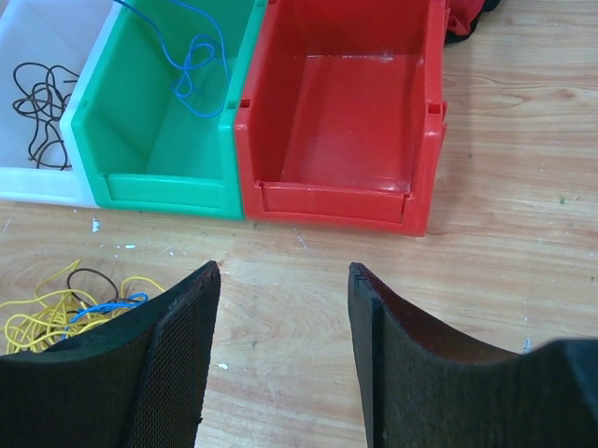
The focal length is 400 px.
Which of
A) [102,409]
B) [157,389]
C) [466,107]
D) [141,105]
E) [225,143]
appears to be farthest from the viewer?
[141,105]

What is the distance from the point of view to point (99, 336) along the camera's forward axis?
3.18 inches

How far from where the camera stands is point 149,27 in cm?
33.0

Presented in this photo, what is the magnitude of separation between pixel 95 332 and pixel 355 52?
319 mm

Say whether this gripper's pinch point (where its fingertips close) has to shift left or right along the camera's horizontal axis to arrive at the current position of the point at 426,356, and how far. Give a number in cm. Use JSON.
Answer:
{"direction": "right", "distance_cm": 2.6}

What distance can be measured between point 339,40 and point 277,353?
252 mm

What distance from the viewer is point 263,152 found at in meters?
0.271

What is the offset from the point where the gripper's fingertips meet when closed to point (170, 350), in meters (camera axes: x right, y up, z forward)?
(-0.025, -0.011, -0.055)

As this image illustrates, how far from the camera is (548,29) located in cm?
31.9

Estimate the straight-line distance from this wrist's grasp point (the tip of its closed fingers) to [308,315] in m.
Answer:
0.132

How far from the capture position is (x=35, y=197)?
0.320 metres

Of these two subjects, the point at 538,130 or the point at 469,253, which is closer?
the point at 469,253

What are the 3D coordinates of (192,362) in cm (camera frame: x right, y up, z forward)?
(-3.0, -3.9, 11.2)

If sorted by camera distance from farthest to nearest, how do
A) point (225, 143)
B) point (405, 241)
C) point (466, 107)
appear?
1. point (466, 107)
2. point (405, 241)
3. point (225, 143)

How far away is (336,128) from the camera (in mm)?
320

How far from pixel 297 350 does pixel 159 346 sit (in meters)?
0.191

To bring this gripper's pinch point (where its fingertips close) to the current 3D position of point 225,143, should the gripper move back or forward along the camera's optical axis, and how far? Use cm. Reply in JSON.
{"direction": "forward", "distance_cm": 10.3}

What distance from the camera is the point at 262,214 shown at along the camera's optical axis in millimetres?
269

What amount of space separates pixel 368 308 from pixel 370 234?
0.595ft

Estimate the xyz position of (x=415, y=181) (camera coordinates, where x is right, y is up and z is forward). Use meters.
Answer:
(0.069, 0.025, 0.237)

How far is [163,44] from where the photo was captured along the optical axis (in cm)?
34.8

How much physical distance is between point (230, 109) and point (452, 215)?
6.53 inches

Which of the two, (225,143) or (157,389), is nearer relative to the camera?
(157,389)

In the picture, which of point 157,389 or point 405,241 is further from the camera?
point 405,241

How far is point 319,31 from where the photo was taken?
1.068ft

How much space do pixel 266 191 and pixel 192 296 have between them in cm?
15.7

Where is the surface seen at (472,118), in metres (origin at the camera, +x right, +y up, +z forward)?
(0.132, 0.081, 0.303)
